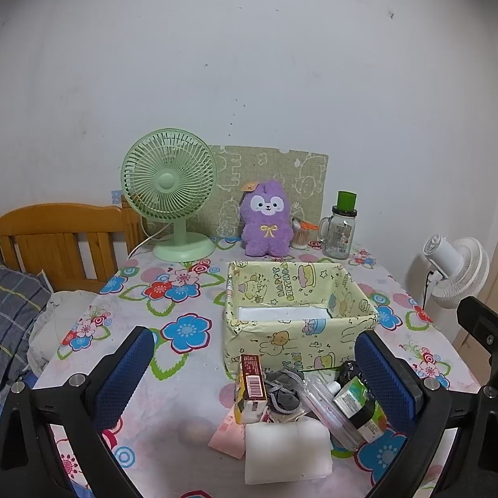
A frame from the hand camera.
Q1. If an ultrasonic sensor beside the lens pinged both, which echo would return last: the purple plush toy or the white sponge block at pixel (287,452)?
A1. the purple plush toy

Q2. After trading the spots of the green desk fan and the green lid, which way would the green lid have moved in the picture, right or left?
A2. left

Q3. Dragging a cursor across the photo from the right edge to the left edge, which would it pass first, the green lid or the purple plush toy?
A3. the green lid

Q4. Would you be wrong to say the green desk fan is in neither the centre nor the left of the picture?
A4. yes

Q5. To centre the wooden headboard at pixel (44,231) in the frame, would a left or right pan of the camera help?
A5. left

